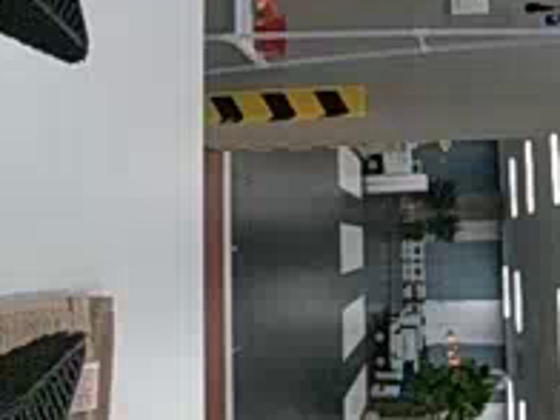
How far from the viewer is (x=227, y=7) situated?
2.231m

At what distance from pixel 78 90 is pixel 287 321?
4010mm

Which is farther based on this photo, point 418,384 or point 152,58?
point 418,384

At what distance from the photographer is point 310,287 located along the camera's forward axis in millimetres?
5053

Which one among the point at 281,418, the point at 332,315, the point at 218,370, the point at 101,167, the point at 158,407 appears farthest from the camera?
the point at 332,315

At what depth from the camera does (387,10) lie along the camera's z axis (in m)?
2.085

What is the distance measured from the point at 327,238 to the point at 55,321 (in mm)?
5549

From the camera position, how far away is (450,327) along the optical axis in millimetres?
11431

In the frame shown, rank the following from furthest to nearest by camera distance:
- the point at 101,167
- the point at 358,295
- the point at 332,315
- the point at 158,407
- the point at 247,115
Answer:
the point at 358,295 > the point at 332,315 > the point at 247,115 > the point at 158,407 > the point at 101,167

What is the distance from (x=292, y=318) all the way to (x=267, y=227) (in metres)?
0.931

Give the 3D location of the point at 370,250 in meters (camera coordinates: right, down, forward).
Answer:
(1.344, 0.588, 9.092)

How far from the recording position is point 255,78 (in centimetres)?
217.8

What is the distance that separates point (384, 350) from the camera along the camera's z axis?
9.473 meters

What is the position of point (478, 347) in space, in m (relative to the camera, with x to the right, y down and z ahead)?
(3.681, 2.535, 11.248)

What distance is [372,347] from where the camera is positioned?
9103 millimetres

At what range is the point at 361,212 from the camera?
8.406m

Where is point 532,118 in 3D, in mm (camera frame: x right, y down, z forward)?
(966, -349, 2287)

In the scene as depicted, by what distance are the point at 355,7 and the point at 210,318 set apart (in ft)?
5.105

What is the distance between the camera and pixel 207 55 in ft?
7.212

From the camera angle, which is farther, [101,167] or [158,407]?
[158,407]

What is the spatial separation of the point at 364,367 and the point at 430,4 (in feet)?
22.030

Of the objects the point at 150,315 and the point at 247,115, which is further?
the point at 247,115

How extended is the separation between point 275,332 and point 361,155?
510.6 cm
